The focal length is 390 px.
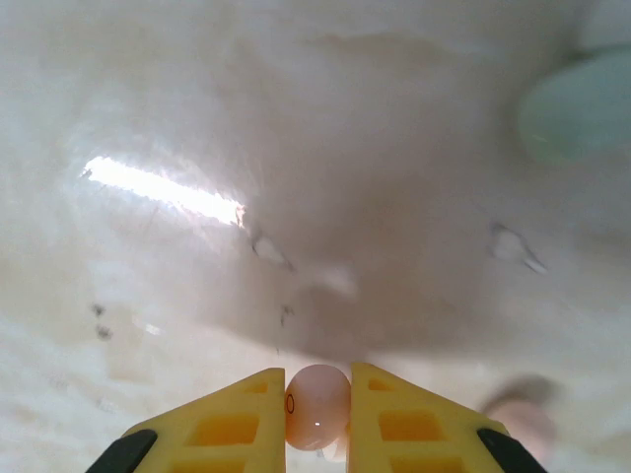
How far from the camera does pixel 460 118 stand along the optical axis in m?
0.070

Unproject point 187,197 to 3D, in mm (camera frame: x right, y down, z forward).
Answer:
(-27, -9, 83)

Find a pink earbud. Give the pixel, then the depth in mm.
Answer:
[315, 402], 84 mm

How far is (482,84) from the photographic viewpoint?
0.067 m

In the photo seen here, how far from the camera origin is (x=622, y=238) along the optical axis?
79 millimetres

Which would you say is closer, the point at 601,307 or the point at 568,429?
the point at 601,307

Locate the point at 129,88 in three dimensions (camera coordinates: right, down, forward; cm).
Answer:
(-3.5, -2.9, 7.2)

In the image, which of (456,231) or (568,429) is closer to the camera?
(456,231)

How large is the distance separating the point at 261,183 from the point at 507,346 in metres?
0.071

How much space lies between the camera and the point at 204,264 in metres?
0.091

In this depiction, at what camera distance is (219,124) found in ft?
0.243

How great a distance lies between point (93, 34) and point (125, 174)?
26 mm

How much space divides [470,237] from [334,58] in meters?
0.045

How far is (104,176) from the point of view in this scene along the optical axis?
8.2 centimetres

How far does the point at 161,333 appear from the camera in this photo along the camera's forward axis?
0.103m

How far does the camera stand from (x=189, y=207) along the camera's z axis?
0.274 ft

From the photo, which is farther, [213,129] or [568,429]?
[568,429]

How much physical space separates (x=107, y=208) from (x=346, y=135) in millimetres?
55
